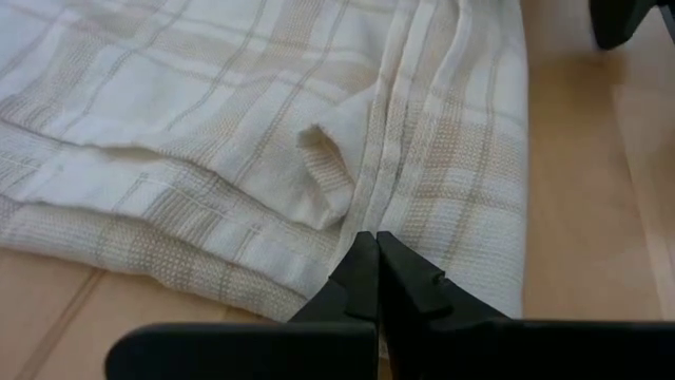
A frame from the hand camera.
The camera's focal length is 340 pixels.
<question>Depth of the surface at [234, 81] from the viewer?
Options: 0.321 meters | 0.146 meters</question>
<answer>0.146 meters</answer>
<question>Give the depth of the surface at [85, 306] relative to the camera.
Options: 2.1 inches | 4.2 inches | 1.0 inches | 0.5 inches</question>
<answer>4.2 inches</answer>
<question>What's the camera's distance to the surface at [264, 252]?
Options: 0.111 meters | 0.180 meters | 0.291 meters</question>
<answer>0.111 meters</answer>
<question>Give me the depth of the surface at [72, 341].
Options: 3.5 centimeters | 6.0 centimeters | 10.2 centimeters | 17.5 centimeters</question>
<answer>10.2 centimeters</answer>
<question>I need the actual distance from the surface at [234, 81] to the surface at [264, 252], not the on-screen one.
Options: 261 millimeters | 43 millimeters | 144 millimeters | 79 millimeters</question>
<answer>79 millimeters</answer>
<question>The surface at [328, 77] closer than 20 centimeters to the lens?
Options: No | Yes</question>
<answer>Yes</answer>
